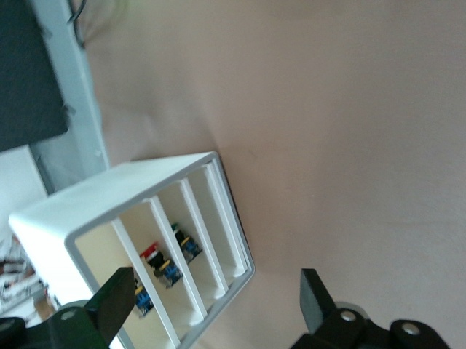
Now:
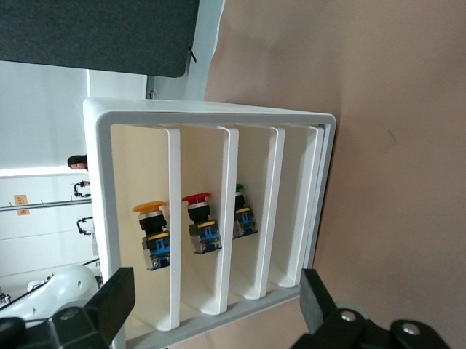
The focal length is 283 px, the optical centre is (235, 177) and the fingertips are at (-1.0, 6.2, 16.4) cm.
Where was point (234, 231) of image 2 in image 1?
[186, 258]
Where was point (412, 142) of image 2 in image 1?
[264, 154]
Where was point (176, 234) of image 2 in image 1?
[148, 283]
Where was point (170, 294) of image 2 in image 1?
[163, 325]
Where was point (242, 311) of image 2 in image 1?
[218, 308]
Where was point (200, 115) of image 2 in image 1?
[128, 201]
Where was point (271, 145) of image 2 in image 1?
[183, 192]
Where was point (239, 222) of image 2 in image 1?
[186, 250]
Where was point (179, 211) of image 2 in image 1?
[143, 267]
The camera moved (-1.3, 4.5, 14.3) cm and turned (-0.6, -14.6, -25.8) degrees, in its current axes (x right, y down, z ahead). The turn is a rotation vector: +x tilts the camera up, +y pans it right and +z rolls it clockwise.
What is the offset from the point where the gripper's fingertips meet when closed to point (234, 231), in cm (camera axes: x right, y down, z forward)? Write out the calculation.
In image 1: (186, 258)
Lens distortion: small
Without the rotation = (186, 258) rotated by (0.6, 14.6, 25.8) degrees = (227, 240)
Shift in y = 240 - 231 = 9 px, too small to triangulate
Estimated depth ≈ 41.1 cm
Right of the camera = (x - centre x) * depth / focal length = (234 - 235) * 41.1 / 283 = -0.1 cm
Down from the camera = (y - centre y) * depth / focal length = (231 - 177) * 41.1 / 283 = 7.8 cm
Offset = (right, down, depth) - fingertips = (-0.1, 7.8, 41.1) - (-1.0, 6.2, 16.4) = (0.9, 1.6, 24.7) cm
Between the fingers? no
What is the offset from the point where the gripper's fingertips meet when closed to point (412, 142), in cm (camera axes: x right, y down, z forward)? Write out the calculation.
In image 1: (264, 154)
Lens distortion: small
Without the rotation = (264, 154) rotated by (0.6, 14.6, 25.8) degrees = (347, 182)
Shift in x = 347 - 412 = -65 px
Pixels from centre = 347 - 235 = 112 px
Depth = (focal length * move right - pixels from centre * move ahead) / shift = (283 * (-1.3) - 112 * 14.3) / (-65) = (-367.9 - 1601.6) / (-65) = -1969.5 / (-65) = 30.3 cm
Right of the camera ≈ 19.2 cm
Down from the camera ≈ -3.8 cm
Offset = (right, down, depth) - fingertips = (19.2, -3.8, 30.3) - (-1.0, 6.2, 16.4) = (20.2, -10.0, 13.9) cm
Between the fingers? no
